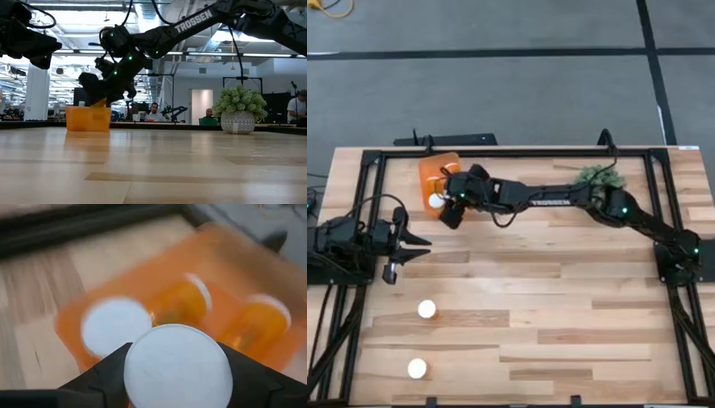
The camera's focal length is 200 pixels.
Q1. distance left right from fingers to the basket at pixel 290,284 in mm?
A1. From here, 163mm to the right.

Q2. Please say distance from gripper finger tip until the pill bottle at pixel 179,373. Give it in mm.
A2. About 30mm straight-line.

Q3. How far past the fingertips, in the pointing direction, is the basket at pixel 290,284 in mm?
A3. Around 154mm forward.

Q4. vertical distance from gripper axis to the basket at pixel 290,284 (end-effector frame) in mm?
A4. Shift 5mm up to line up.

